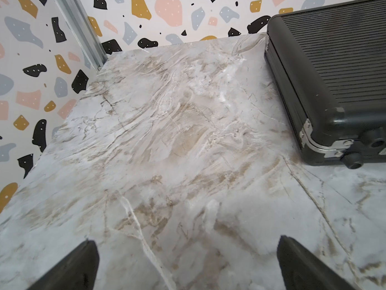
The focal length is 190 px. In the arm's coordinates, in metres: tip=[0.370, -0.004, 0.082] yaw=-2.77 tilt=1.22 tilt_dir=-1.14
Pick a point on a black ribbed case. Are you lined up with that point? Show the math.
Black ribbed case: at (372, 78)
Going straight down, the gripper lands at: (203, 275)
Error right in the picture ≈ 0.153 m
Error up in the picture ≈ 0.113 m
Picture right, in the arm's axes = (cos(yaw), sin(yaw)) = (cos(-2.77), sin(-2.77)) = (-0.932, -0.363)
Picture up, in the arm's axes = (-sin(yaw), cos(yaw)) = (0.363, -0.932)
Move = error right × picture right + error up × picture up = 0.153 × (-0.932, -0.363) + 0.113 × (0.363, -0.932) = (-0.102, -0.161) m
Goal = tip + move = (0.370, -0.004) + (-0.102, -0.161) = (0.268, -0.165) m
Length of the move = √((-0.102)² + (-0.161)²) = 0.191 m
Lined up (within 0.02 m)? 0.191 ≥ 0.02, so no
